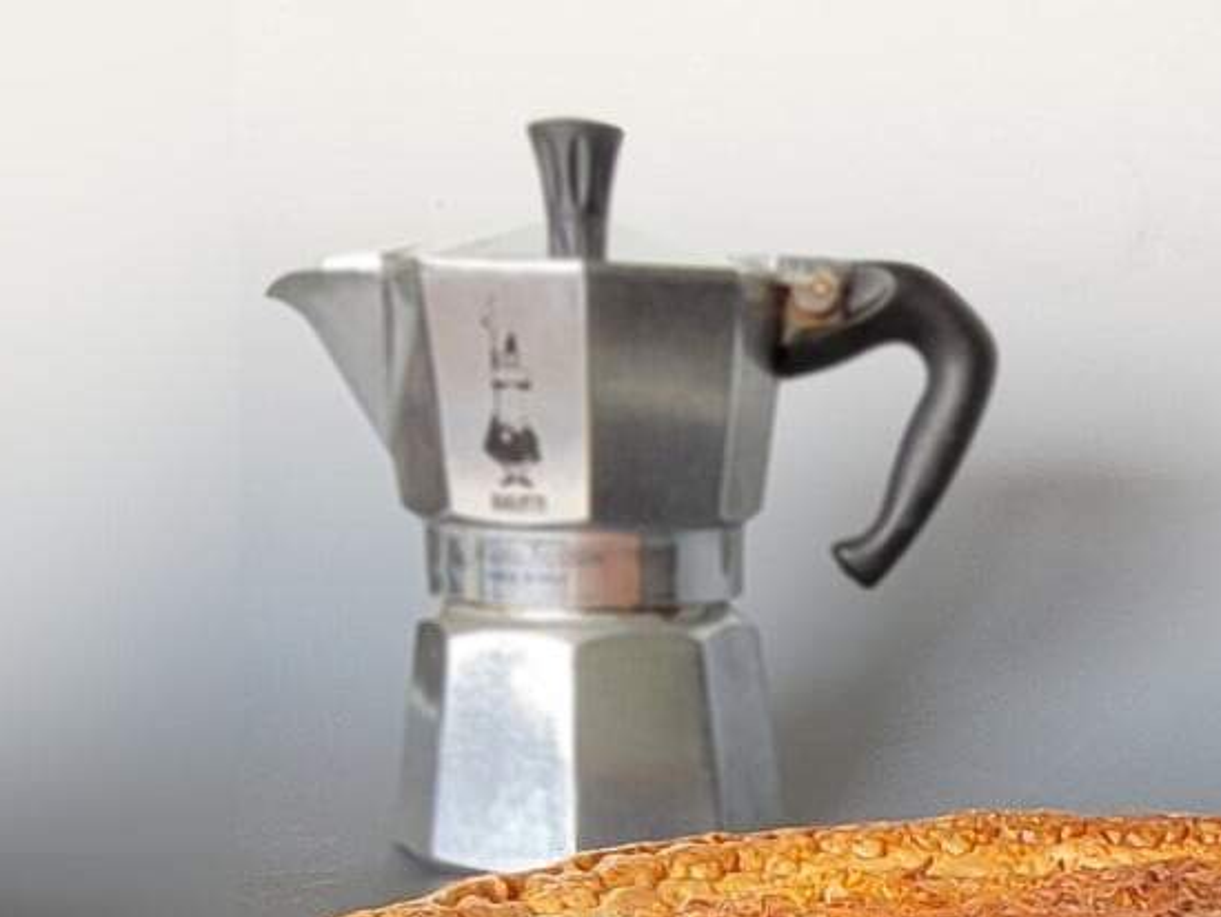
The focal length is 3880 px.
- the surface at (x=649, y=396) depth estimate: 75.8 cm
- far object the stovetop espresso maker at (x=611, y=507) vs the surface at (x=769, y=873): The stovetop espresso maker at (x=611, y=507)
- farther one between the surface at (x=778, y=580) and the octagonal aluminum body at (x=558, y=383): The surface at (x=778, y=580)
